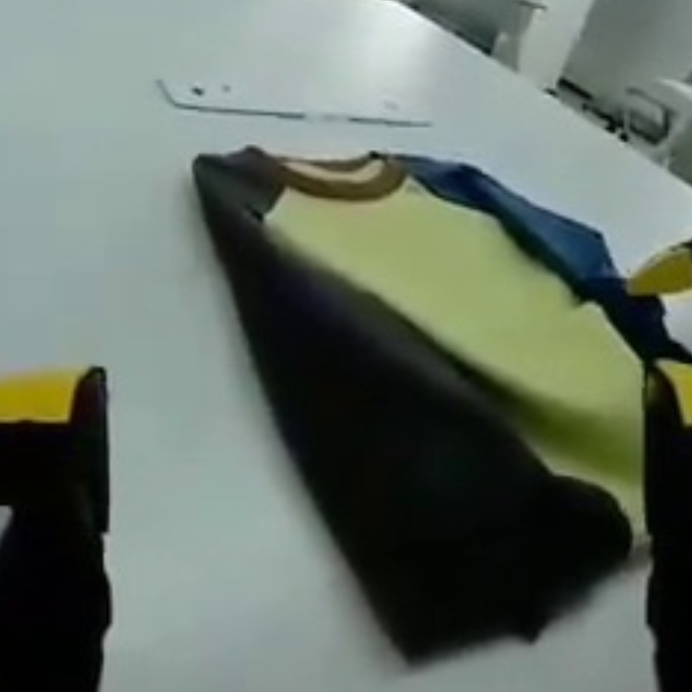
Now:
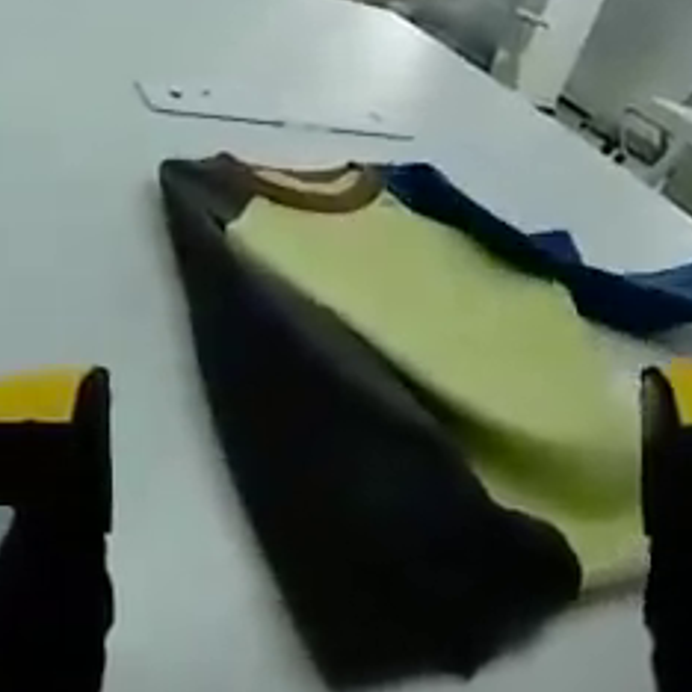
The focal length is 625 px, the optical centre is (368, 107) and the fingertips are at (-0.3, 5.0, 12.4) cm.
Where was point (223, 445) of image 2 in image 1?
[280, 429]
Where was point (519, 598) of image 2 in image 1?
[568, 567]
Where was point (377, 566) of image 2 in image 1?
[439, 539]
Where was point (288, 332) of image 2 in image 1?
[334, 318]
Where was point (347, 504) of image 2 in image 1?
[406, 480]
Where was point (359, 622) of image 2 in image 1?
[417, 602]
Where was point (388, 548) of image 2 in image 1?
[449, 521]
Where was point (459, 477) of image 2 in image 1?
[512, 449]
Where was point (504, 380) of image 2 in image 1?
[542, 355]
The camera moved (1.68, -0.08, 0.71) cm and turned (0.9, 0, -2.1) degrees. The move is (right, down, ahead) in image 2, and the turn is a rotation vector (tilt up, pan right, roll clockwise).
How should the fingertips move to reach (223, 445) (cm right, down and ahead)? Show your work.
Same point in image 1: (280, 429)
Lens distortion: too large to triangulate
Depth ≈ 21.9 cm
Right of the camera ≈ -5.8 cm
Down from the camera ≈ 13.5 cm
From the fingertips = (right, down, depth) − fingertips = (-5.8, 13.5, 21.9) − (-0.3, 5.0, 12.4) = (-5.5, 8.5, 9.5) cm
Would closing now pinch that exact spot? no
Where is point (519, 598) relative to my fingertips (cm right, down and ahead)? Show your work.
Same point in image 1: (568, 567)
Lens distortion: too large to triangulate
Depth ≈ 16.5 cm
Right of the camera ≈ 5.3 cm
Down from the camera ≈ 17.4 cm
From the fingertips = (right, down, depth) − fingertips = (5.3, 17.4, 16.5) − (-0.3, 5.0, 12.4) = (5.6, 12.4, 4.1) cm
Would closing now pinch that exact spot? no
